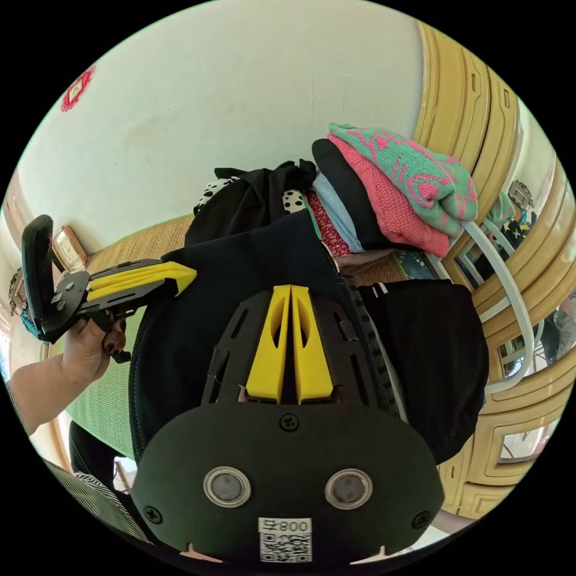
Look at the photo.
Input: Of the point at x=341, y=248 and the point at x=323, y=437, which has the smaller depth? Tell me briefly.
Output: the point at x=323, y=437
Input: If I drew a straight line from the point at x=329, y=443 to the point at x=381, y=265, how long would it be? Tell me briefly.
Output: approx 385 mm
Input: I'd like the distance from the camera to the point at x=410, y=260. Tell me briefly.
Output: It's roughly 357 mm from the lens.
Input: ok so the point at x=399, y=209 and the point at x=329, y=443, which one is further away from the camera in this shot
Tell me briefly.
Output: Farther: the point at x=399, y=209
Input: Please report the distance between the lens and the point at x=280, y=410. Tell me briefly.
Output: Depth: 48 mm.
